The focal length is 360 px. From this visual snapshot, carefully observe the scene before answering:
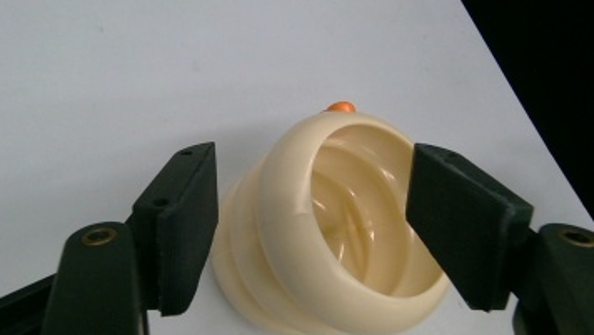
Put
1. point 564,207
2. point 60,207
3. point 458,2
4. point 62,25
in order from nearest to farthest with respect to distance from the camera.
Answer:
1. point 60,207
2. point 62,25
3. point 564,207
4. point 458,2

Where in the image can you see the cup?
(327, 234)

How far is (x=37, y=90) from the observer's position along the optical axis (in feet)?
0.648

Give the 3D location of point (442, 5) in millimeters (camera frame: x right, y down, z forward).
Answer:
(194, -216, 483)

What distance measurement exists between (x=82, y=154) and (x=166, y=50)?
9.4 cm

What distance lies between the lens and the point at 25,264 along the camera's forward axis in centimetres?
16.7

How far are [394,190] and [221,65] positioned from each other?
0.156 m

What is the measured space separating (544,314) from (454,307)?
0.251 m

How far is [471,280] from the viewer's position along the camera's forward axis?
0.083 m

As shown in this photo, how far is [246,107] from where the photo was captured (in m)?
0.263

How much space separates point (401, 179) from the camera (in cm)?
19.6

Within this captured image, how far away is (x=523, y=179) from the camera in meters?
0.418

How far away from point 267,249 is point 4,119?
0.159 metres

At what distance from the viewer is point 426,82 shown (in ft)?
1.287

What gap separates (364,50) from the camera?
1.176 ft

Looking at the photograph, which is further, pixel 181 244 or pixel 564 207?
pixel 564 207

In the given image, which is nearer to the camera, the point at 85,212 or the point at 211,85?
the point at 85,212

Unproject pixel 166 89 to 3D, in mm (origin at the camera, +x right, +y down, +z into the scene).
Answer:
(-87, -52, 237)
